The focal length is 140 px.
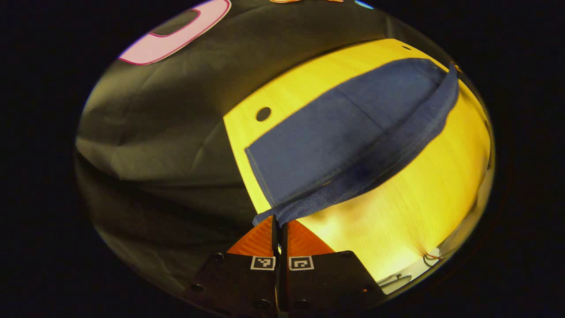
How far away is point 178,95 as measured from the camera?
0.277 meters

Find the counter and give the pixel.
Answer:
(410,207)

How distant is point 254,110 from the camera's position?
39.3cm

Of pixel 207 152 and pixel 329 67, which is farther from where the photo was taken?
pixel 207 152

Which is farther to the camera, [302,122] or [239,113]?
[239,113]

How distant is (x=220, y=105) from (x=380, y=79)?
1.621ft

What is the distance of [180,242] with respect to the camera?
26.8 centimetres

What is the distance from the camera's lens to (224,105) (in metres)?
0.406

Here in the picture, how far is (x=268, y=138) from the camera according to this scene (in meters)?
0.340

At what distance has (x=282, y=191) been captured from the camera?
0.290 m

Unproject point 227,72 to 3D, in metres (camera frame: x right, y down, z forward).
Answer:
(-0.157, -0.287, 0.304)

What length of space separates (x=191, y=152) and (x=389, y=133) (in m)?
0.633

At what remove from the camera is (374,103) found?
25.5cm

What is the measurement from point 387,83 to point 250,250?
46.6 cm

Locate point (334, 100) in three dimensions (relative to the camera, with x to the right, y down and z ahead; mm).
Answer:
(127, -167, 297)

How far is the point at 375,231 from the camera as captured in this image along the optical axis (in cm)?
18.8

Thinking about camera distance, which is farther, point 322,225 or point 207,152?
point 207,152

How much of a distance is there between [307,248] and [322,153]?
0.734 feet
